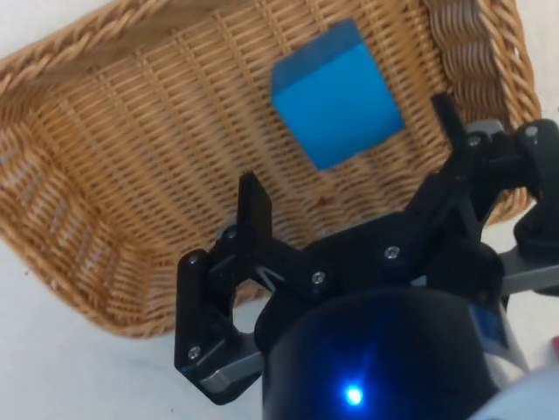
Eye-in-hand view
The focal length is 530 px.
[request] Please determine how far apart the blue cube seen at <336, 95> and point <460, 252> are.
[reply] ~5.2 inches.
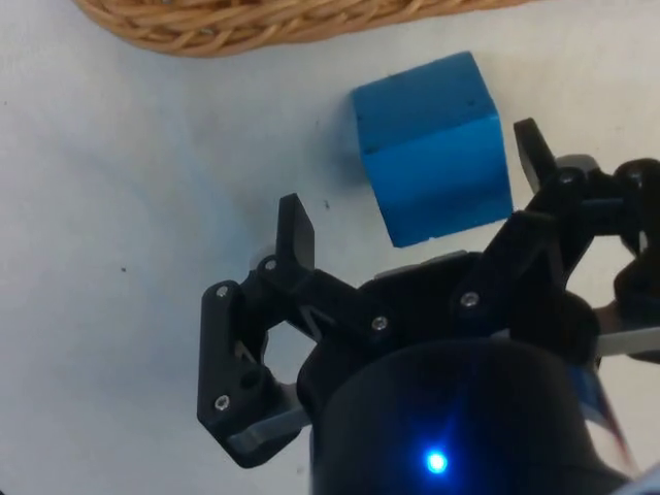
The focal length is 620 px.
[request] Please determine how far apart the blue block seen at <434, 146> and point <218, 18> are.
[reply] ~3.3 inches.
